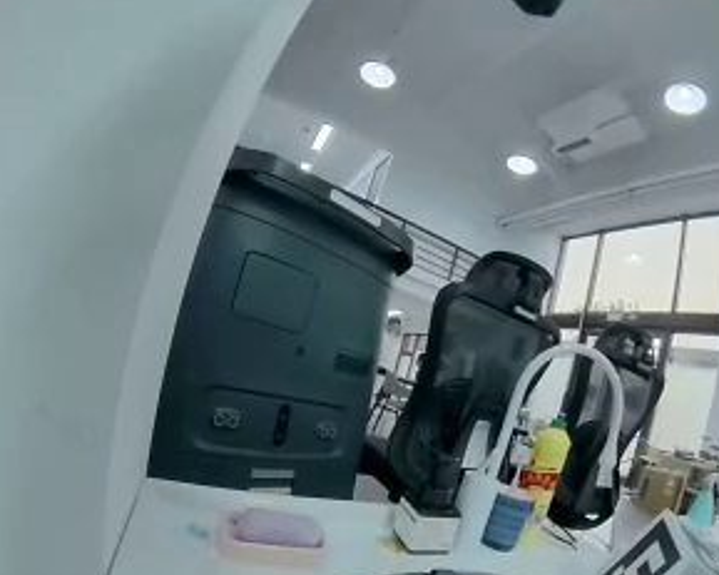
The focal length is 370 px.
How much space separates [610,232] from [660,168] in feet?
4.857

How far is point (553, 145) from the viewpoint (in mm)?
5381

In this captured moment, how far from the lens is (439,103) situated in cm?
568.3

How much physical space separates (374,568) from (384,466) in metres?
0.681

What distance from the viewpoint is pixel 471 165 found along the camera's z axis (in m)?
6.622

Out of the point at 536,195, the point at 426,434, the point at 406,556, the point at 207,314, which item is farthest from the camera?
the point at 536,195

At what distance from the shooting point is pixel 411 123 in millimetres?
6156

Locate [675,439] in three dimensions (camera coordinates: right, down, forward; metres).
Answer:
(3.903, 1.667, 3.354)

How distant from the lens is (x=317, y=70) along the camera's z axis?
18.377 ft

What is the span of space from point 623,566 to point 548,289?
108.4 centimetres

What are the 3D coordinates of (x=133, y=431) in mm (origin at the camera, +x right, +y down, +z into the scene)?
(-217, 121, 316)

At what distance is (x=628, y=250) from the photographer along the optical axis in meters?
5.199

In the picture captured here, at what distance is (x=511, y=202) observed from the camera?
6924 millimetres

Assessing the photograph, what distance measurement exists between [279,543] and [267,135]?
636.6 centimetres

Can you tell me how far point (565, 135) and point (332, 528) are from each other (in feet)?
20.307

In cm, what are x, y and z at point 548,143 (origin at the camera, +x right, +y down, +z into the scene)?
(281.5, -240.0, 551.0)

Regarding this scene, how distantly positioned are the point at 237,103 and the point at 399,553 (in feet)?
1.800

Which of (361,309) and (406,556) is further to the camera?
(361,309)

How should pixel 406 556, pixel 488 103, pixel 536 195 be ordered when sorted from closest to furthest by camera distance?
pixel 406 556 → pixel 488 103 → pixel 536 195

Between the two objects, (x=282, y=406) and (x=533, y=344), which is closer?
(x=282, y=406)

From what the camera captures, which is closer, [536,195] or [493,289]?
[493,289]

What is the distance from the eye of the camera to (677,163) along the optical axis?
13.652ft

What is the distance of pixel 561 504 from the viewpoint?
1.065m
